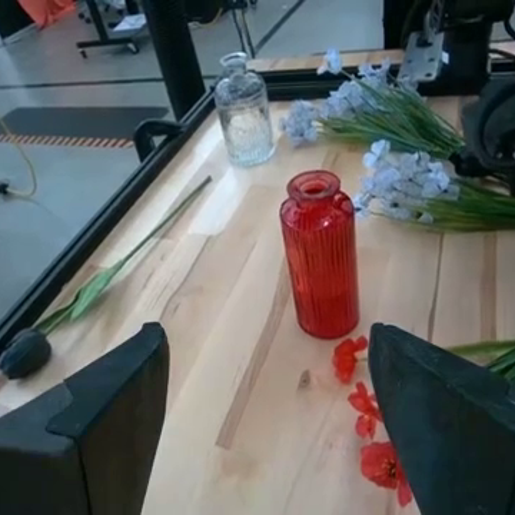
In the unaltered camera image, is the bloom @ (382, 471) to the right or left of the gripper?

right

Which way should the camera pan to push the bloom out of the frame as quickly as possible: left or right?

left

